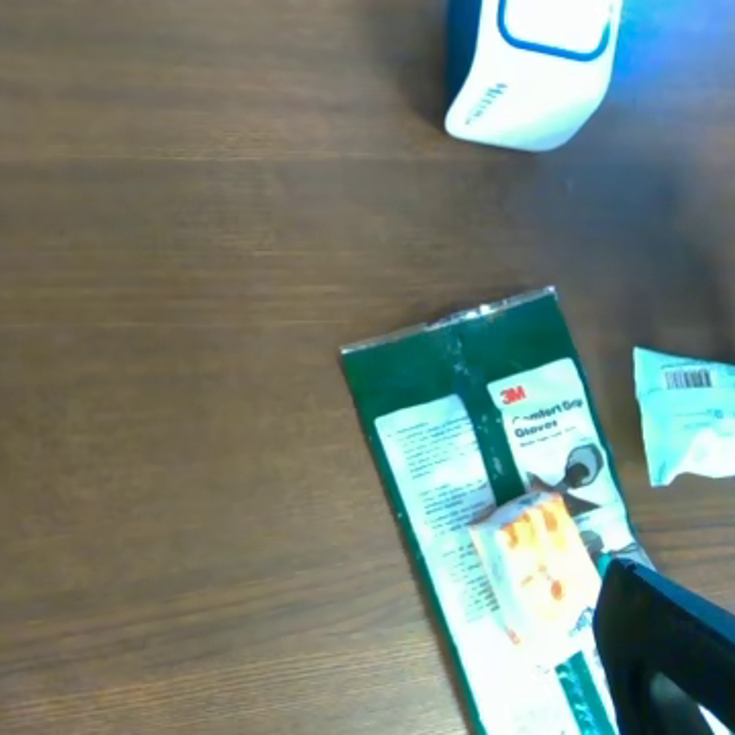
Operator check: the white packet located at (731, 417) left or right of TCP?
Right, I think.
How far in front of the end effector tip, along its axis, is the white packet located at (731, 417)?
25.7 cm in the pointing direction.
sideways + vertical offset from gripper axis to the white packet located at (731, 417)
It's 26.3 cm to the right and 11.9 cm down in the gripper's frame.
